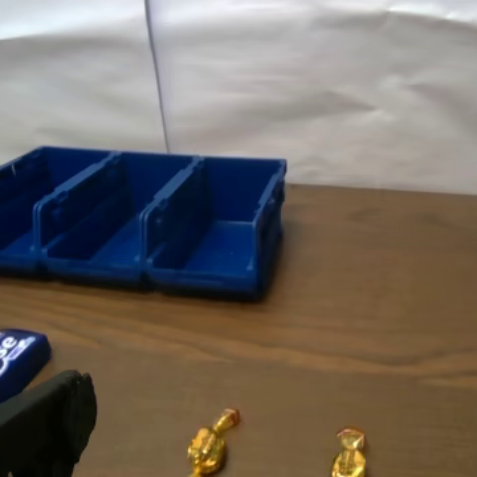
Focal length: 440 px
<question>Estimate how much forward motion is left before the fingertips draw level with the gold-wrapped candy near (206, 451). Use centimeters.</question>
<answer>9.3</answer>
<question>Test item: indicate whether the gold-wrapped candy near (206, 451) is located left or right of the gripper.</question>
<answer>left</answer>
